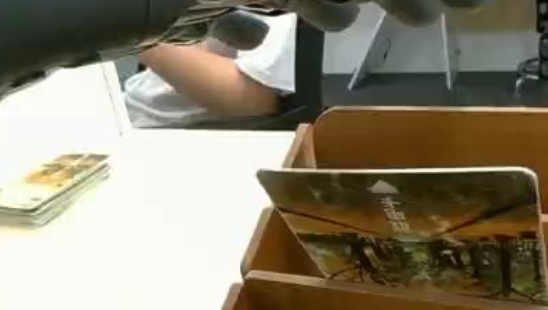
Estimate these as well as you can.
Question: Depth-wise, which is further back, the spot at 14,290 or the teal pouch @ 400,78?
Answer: not in this picture

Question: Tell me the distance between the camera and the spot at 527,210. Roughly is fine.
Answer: 10 cm

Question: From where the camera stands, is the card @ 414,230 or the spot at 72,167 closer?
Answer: the card @ 414,230

